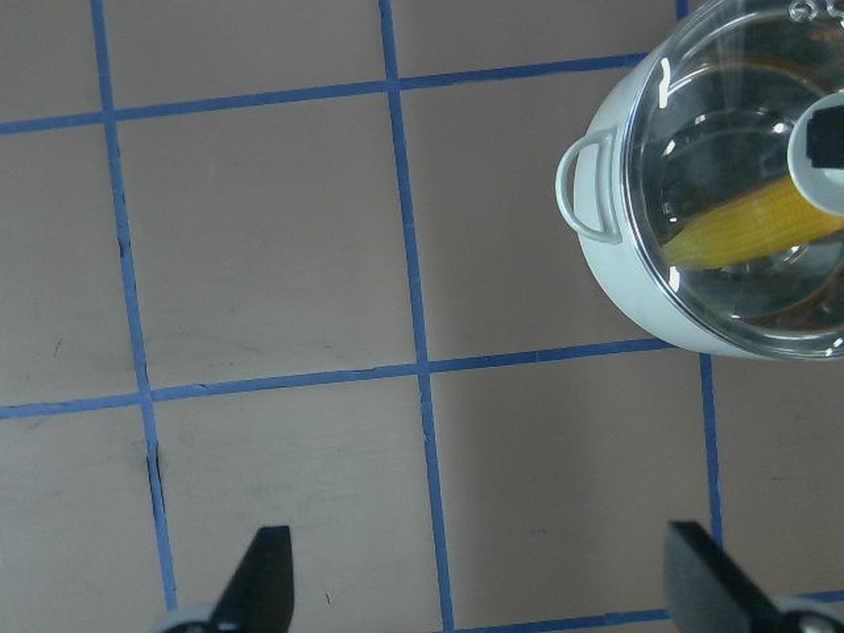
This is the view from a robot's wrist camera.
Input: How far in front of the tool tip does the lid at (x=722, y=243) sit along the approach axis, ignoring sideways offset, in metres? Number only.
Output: 0.264
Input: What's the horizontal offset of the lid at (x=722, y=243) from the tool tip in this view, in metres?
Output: 0.190 right
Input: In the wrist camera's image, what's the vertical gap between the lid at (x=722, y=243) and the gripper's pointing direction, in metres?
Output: 0.081 up
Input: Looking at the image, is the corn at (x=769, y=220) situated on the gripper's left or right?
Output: right
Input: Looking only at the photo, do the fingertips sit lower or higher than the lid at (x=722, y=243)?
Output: lower
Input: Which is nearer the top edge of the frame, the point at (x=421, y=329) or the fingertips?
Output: the point at (x=421, y=329)
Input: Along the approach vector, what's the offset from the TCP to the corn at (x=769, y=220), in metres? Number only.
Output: 0.261
